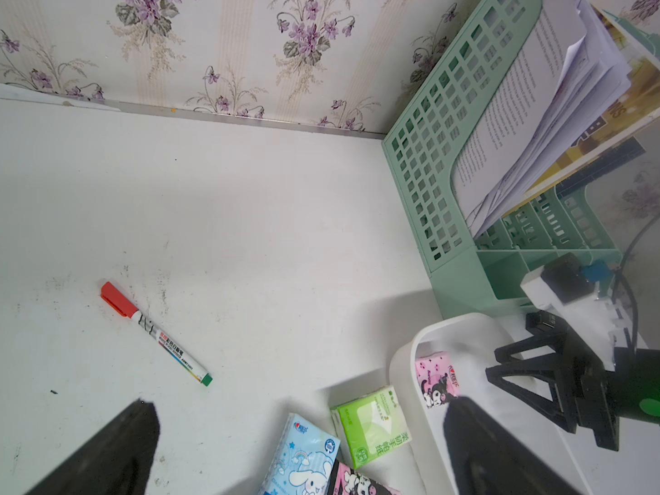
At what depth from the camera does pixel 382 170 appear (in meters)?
0.555

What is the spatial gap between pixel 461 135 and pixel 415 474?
394 millimetres

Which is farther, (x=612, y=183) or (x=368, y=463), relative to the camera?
(x=612, y=183)

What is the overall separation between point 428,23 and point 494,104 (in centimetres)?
19.3

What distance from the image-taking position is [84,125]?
36.9 centimetres

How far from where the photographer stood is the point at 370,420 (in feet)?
1.104

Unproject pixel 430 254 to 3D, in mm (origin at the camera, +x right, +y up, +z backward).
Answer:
(149, -9, -475)

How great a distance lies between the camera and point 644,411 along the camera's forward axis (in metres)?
0.286

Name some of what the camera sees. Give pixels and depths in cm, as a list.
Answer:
- mint-green file organiser (462,159): 42.8 cm
- red-capped marker pen (155,334): 29.6 cm

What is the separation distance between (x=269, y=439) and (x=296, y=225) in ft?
0.799

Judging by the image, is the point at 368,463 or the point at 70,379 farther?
the point at 368,463

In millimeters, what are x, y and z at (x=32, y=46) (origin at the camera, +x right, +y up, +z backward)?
(-369, 233, -341)

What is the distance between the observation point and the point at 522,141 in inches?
13.06

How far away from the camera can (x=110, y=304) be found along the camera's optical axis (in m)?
0.294

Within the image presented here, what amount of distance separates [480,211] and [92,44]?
533 millimetres

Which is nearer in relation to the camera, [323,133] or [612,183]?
[323,133]

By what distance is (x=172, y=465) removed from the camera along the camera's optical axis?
0.266m

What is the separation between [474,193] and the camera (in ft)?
1.323
